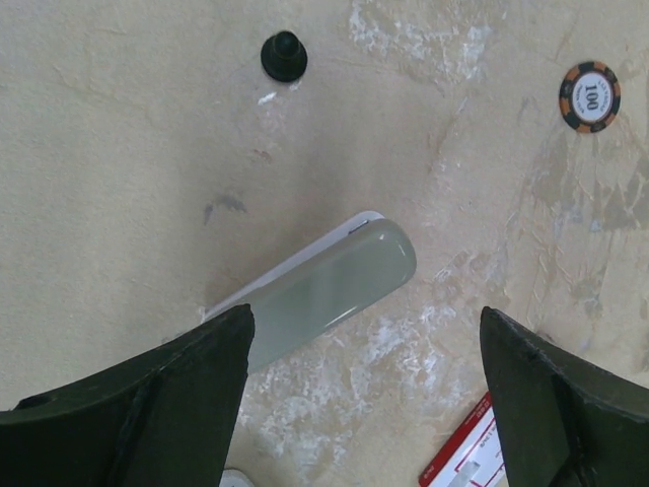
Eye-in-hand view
- Between the small black peg and the poker chip, which is further from where the shot was taken? Return JSON.
- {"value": "poker chip"}
- What does the small black peg measure across, in inches? Return JSON.
- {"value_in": 0.8}
- What depth does the camera see the stapler at, in inches? Return JSON.
- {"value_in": 7.0}
- How far do you reckon the small black peg at [285, 56] is from the poker chip at [591, 95], in inches? Return JSON.
- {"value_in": 6.7}
